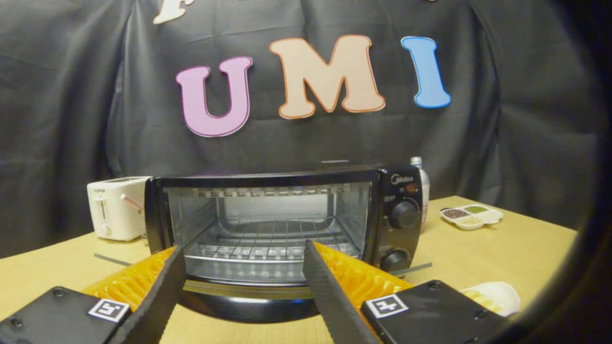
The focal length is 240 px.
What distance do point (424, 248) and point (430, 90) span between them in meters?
0.588

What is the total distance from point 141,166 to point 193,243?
26.55 inches

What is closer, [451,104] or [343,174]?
[343,174]

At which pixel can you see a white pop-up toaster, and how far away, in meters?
[117, 206], 0.433 meters

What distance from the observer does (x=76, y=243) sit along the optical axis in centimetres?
38.6

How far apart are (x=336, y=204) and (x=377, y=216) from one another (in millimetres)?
199

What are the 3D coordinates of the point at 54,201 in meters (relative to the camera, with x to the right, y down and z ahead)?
(-0.814, 0.145, 0.463)

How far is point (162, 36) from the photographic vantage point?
73.4 centimetres

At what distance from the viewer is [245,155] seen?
76.2cm

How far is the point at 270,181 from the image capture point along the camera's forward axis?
0.262 metres

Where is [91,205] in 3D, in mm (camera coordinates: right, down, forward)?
(-512, 113, 414)

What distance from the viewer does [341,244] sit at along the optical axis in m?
0.369

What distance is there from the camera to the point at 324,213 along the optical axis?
48.6 centimetres

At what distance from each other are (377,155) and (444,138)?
10.46 inches

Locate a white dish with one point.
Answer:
[494, 297]

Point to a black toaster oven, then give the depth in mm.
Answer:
[394, 213], 264 mm

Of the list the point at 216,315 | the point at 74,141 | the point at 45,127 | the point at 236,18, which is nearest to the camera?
the point at 216,315

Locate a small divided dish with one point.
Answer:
(471, 216)

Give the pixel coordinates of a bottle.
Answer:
(423, 174)

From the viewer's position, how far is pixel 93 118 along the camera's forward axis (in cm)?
63.6

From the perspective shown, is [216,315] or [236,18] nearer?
[216,315]

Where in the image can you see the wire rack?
[259,247]

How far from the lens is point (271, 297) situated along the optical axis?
269 millimetres
